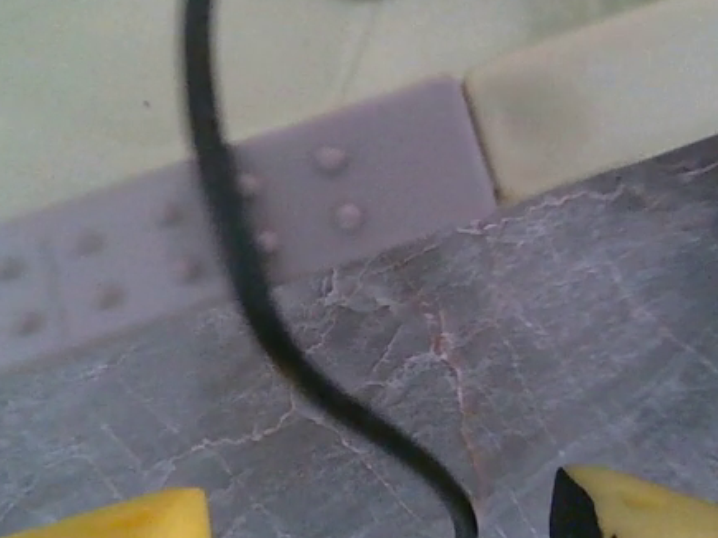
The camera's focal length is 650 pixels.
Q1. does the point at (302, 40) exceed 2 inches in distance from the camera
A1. yes

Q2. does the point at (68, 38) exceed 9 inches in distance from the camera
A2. no

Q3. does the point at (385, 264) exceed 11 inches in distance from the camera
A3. no

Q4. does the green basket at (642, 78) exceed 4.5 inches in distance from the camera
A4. no

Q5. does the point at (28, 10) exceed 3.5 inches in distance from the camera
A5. yes

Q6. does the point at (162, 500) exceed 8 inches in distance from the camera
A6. no

